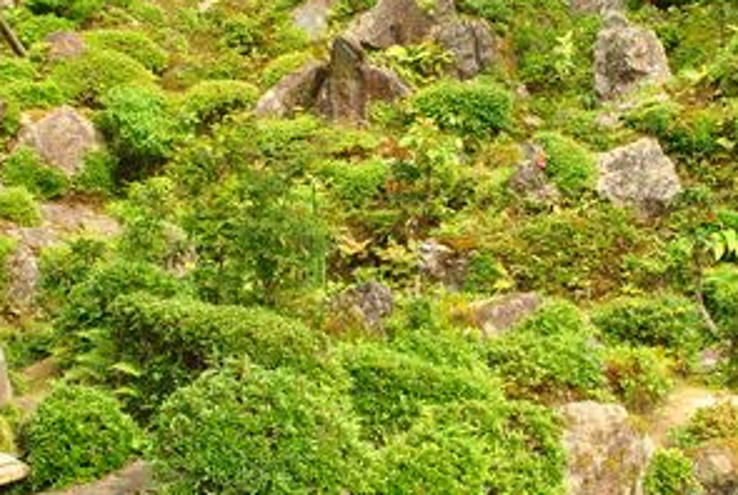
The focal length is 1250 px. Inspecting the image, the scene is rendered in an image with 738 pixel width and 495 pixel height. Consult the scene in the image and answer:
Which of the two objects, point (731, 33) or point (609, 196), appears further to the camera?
point (731, 33)

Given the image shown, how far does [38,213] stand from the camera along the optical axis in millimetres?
19423

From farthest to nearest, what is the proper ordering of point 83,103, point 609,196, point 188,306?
point 83,103 > point 609,196 > point 188,306

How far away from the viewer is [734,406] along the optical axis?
13.3 metres

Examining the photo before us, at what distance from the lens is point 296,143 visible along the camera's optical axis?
2086 cm

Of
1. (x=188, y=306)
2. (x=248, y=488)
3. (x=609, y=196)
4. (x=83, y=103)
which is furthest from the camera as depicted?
(x=83, y=103)

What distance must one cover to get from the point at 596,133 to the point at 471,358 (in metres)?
8.81

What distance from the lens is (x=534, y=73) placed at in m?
23.4

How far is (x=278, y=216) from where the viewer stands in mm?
13029

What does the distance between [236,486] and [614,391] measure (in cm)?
491

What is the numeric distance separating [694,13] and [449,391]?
49.2 ft

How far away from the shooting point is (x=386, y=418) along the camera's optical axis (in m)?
12.0

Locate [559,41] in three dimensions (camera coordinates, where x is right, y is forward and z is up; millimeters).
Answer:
(3587, 23654, 3881)

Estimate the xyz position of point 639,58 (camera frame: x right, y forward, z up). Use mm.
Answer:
(4881, 22596, 3404)

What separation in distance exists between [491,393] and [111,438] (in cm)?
364

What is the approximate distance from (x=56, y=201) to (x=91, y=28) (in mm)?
6511

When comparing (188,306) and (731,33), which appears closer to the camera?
(188,306)

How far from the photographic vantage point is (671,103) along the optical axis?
2129 cm

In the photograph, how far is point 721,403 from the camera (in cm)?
1320

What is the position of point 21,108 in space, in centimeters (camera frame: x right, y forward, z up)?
(-595, 2182, 237)

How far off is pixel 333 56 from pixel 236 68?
2.84m

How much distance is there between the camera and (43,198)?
2032cm
